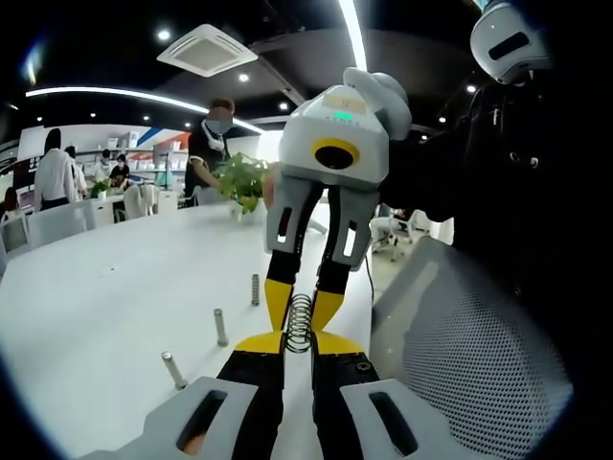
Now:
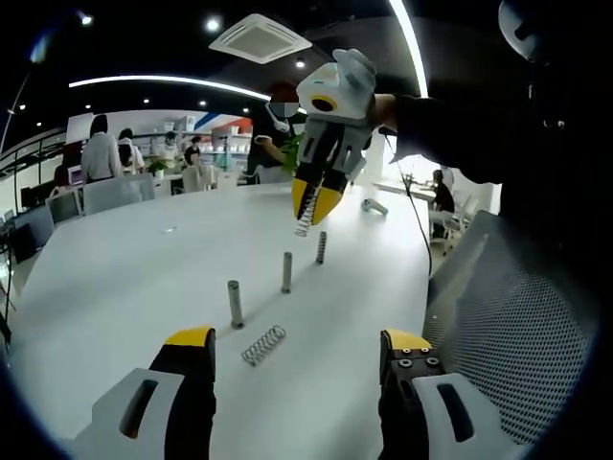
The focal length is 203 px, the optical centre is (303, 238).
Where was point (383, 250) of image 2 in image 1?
hidden
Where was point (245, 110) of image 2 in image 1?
[187, 125]
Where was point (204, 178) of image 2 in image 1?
[145, 200]
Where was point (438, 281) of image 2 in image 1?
[382, 306]
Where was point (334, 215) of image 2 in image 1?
hidden
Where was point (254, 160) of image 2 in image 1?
[192, 180]
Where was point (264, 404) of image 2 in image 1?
out of view
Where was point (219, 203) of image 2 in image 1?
[156, 234]
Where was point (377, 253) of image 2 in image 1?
hidden
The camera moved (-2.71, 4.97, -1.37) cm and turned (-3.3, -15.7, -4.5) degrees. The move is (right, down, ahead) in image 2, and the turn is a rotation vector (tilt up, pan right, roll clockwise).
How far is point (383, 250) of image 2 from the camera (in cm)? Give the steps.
Same point in image 1: hidden, so can't triangulate
Estimated depth ≈ 45.8 cm
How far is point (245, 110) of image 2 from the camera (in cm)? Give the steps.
Same point in image 1: (187, 125)
Lens distortion: too large to triangulate
Estimated depth ≈ 413.8 cm
